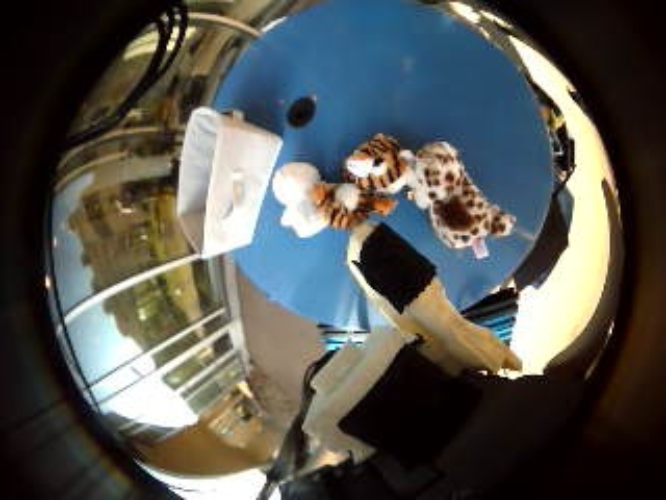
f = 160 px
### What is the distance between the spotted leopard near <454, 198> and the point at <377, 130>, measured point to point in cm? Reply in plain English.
The actual distance between the spotted leopard near <454, 198> and the point at <377, 130> is close to 17.7 centimeters.

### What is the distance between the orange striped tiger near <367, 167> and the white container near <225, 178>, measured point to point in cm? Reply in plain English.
The actual distance between the orange striped tiger near <367, 167> and the white container near <225, 178> is close to 25.8 centimeters.

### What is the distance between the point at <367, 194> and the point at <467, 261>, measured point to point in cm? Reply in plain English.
The actual distance between the point at <367, 194> and the point at <467, 261> is close to 21.4 centimeters.

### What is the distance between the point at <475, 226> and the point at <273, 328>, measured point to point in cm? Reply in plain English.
The actual distance between the point at <475, 226> and the point at <273, 328> is close to 238.8 centimeters.

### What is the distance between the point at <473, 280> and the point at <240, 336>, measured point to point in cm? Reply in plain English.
The actual distance between the point at <473, 280> and the point at <240, 336> is close to 359.7 centimeters.

